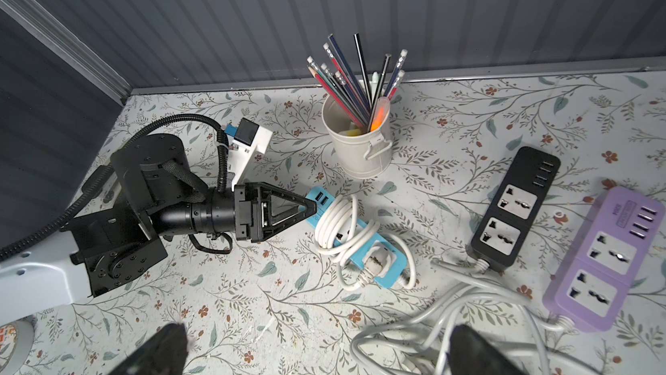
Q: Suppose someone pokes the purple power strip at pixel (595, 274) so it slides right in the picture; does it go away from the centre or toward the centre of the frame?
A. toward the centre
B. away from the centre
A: B. away from the centre
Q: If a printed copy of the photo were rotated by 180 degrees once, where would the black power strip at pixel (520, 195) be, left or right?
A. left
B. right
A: A. left
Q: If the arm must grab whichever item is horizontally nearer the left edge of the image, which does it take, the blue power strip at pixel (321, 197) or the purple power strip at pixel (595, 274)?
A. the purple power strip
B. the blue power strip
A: B. the blue power strip
